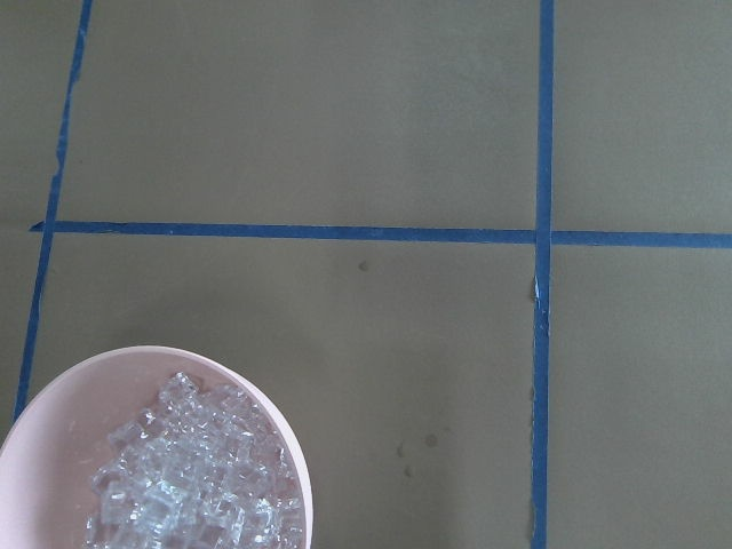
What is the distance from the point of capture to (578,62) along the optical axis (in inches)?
15.73

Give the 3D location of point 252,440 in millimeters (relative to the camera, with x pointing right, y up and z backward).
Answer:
(-76, -112, -351)

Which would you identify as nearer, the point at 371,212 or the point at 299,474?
the point at 299,474

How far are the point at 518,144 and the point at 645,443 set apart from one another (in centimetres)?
22.6

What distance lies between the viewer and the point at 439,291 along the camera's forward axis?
0.389 m

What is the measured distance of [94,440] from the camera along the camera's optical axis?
0.374 metres

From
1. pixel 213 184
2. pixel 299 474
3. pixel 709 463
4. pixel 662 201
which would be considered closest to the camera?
pixel 299 474

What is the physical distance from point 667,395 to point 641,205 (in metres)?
0.132

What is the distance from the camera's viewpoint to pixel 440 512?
1.197ft

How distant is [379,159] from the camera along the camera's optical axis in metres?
0.413

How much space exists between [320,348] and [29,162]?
313 millimetres

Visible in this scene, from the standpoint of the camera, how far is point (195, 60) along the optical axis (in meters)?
0.455

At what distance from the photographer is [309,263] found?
16.10 inches

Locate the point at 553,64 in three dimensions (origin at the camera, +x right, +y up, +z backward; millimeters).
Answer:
(141, 159, -402)

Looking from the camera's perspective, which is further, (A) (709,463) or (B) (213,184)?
(B) (213,184)

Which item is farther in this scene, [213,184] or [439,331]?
[213,184]

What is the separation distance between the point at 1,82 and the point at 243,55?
0.772 feet

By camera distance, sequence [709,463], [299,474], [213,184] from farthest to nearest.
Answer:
[213,184] → [709,463] → [299,474]

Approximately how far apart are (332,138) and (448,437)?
24.4cm

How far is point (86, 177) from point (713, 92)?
0.499 metres

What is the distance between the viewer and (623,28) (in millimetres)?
398

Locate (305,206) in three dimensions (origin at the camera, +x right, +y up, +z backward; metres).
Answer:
(-0.048, 0.052, -0.417)

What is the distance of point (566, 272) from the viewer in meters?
0.377
